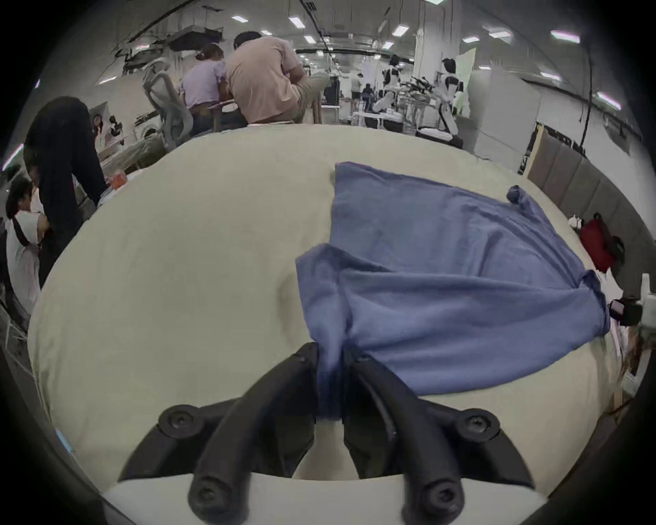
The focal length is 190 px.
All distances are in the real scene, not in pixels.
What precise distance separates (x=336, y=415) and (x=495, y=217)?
38.0cm

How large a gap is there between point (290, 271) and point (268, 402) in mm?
128

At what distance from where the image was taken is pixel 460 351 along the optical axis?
0.382ft

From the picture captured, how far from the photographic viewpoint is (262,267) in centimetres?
17.8

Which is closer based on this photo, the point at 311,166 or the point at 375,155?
the point at 311,166

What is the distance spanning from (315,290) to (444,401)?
0.13m

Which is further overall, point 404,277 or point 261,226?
point 261,226

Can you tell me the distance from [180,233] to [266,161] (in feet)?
0.82

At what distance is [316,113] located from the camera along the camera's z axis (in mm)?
1369

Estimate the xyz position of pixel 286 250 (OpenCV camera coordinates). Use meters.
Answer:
(-0.042, -0.013, 0.193)

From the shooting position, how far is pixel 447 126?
6.503ft

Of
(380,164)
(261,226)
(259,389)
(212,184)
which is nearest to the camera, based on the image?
(259,389)

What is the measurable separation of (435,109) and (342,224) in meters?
3.34

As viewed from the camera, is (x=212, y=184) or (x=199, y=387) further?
(x=212, y=184)

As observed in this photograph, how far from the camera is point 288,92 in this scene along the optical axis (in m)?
0.82

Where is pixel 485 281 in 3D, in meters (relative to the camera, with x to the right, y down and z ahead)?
(0.150, 0.018, 0.146)

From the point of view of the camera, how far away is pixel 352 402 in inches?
2.88

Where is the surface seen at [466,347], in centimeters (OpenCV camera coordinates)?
(10.8, 6.6, 11.8)

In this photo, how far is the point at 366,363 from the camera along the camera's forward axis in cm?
8.0

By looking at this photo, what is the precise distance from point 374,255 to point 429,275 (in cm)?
5.9

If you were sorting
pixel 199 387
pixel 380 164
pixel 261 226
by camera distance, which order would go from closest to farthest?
pixel 199 387 < pixel 261 226 < pixel 380 164

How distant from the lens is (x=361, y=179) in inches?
11.57

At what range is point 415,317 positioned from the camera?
0.434 feet
